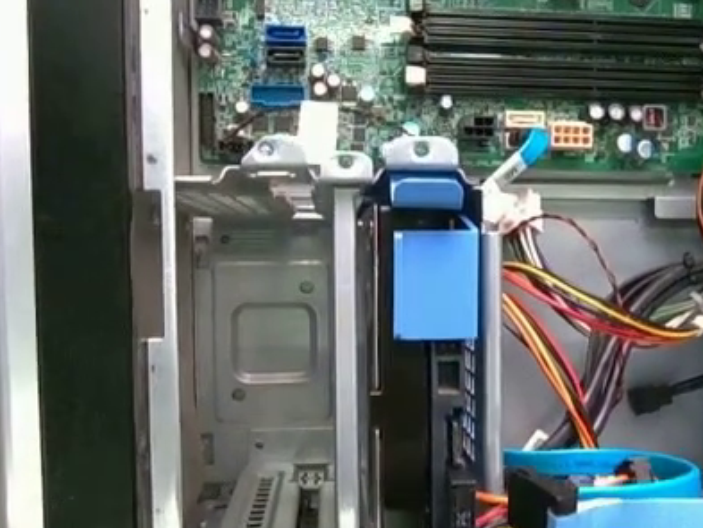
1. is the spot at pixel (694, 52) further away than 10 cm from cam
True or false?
true
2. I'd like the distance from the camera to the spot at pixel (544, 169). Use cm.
The distance between the lens and the spot at pixel (544, 169) is 31.2 cm.
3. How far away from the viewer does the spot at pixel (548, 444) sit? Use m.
In camera coordinates, the spot at pixel (548, 444) has a depth of 0.252 m.
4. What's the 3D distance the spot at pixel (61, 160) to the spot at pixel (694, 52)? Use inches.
The segment joining the spot at pixel (61, 160) and the spot at pixel (694, 52) has a length of 10.7 in.
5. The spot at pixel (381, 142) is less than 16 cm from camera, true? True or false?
false
